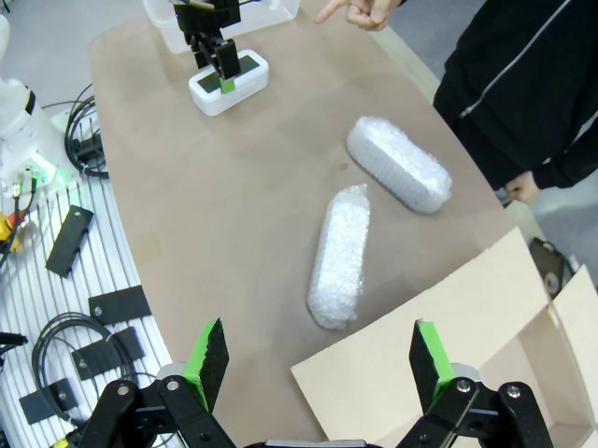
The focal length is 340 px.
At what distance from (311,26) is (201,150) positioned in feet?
1.290

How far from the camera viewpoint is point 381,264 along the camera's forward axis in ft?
1.593

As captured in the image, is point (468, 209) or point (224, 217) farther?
point (468, 209)

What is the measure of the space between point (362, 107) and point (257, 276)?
0.355m

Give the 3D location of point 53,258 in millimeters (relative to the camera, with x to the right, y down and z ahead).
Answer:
(-504, 55, 567)

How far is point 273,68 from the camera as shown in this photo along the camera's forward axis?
0.599 meters

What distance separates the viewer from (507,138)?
1.900ft

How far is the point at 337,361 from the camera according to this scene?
1.037ft

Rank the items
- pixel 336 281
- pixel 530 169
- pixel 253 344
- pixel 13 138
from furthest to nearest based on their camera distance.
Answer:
pixel 530 169
pixel 13 138
pixel 253 344
pixel 336 281

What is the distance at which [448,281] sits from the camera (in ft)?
1.149

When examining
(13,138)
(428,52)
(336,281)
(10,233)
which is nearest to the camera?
(336,281)

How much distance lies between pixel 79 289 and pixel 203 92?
44.6 cm

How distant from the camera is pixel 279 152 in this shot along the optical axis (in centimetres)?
53.5

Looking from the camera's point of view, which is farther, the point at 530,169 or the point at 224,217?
the point at 530,169

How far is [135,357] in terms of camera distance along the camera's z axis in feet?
1.737

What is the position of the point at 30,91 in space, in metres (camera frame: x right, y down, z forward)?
(-0.548, -0.285, 0.490)

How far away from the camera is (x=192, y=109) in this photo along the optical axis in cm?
55.4

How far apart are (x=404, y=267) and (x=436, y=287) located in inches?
5.52

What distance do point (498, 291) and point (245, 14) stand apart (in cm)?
64.4

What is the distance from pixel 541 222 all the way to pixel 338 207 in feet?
6.001

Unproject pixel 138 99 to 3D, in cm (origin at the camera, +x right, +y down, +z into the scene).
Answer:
(-30.2, -24.9, 55.7)

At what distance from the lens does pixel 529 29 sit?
42.7 centimetres
